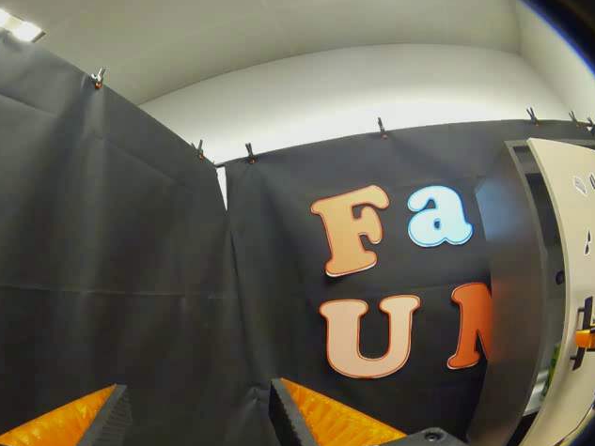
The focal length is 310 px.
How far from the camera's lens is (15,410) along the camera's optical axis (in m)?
0.205

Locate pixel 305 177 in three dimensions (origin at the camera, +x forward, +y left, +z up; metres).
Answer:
(1.230, -0.041, 0.208)

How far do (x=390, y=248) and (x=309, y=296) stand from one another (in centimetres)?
35.3

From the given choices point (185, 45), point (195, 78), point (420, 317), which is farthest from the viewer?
point (195, 78)

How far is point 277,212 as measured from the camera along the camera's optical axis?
3.992ft

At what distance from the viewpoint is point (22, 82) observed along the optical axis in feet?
1.091

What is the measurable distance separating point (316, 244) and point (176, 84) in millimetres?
2450

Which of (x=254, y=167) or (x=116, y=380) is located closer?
(x=116, y=380)

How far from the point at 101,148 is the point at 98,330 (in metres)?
0.463

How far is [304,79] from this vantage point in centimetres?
216.9

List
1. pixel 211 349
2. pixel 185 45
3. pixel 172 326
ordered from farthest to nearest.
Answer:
pixel 185 45
pixel 211 349
pixel 172 326

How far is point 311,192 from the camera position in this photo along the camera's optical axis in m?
1.201

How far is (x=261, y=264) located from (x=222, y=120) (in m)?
1.706

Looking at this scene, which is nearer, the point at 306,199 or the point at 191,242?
the point at 191,242

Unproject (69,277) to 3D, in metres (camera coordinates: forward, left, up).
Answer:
(0.412, 0.400, -0.107)

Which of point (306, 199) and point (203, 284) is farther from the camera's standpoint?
point (306, 199)

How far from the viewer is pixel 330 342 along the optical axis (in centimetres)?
99.0

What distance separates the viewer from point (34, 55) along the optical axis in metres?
0.356

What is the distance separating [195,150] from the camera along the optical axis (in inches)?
42.42

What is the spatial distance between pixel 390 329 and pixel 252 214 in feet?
2.383

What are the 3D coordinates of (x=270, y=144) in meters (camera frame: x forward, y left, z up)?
(1.355, 0.108, 0.414)

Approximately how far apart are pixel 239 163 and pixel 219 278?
629mm

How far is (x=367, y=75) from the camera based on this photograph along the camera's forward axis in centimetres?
199.8
